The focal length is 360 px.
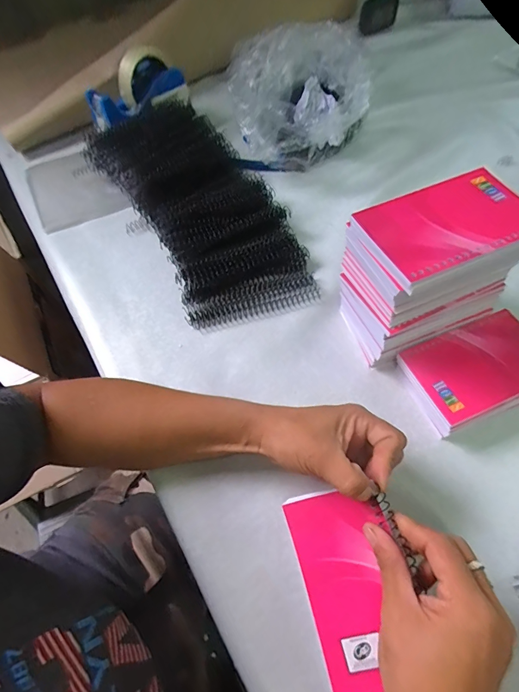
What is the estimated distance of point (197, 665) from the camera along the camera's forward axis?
0.355 meters

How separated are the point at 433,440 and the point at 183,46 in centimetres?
70.0

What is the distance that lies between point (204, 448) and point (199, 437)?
0.038 ft

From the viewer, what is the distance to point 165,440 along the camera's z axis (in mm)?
300

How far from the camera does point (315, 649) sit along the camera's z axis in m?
0.264

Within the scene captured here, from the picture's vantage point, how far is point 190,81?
62.4 centimetres

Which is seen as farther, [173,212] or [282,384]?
[173,212]

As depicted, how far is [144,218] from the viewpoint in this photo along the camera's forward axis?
0.494 metres

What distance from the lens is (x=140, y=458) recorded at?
31.2 cm

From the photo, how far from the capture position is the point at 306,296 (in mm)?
425

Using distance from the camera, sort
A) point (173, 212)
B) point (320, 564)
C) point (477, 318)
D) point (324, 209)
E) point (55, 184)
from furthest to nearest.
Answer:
point (55, 184)
point (324, 209)
point (173, 212)
point (477, 318)
point (320, 564)

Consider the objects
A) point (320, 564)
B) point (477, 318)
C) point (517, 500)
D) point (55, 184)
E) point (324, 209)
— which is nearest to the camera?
point (320, 564)

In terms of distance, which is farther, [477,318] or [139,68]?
[139,68]

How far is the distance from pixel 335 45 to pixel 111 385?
0.584 m

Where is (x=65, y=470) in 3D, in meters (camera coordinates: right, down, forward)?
(-0.267, 0.172, 0.501)

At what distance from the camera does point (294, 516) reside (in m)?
0.292

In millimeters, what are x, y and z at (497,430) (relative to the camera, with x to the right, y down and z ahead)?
(226, 80, 344)

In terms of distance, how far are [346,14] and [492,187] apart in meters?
0.751

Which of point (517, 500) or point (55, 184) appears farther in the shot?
point (55, 184)

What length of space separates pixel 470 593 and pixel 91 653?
0.238 metres

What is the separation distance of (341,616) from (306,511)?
7.5 centimetres

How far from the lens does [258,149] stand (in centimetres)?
49.7

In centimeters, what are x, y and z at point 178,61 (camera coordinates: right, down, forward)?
(-13.3, -46.3, 59.2)
